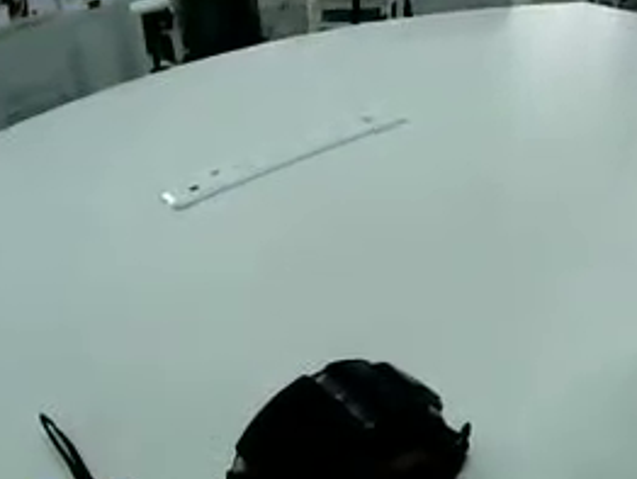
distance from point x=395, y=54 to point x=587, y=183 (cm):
55.9
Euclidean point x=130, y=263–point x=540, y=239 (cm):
32.5
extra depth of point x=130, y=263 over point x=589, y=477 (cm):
20.5
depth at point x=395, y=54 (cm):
89.4
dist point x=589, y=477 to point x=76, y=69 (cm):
115.3
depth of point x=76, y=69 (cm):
100.6
